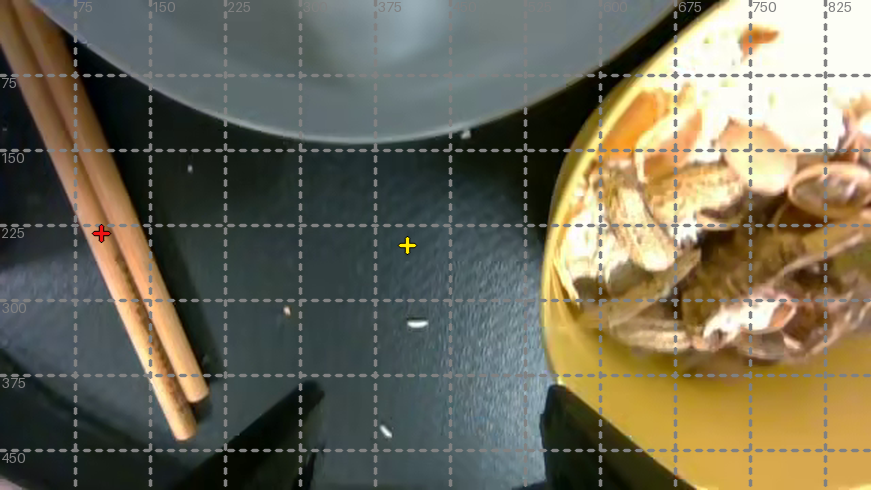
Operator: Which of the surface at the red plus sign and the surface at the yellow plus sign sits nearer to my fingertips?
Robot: the surface at the yellow plus sign
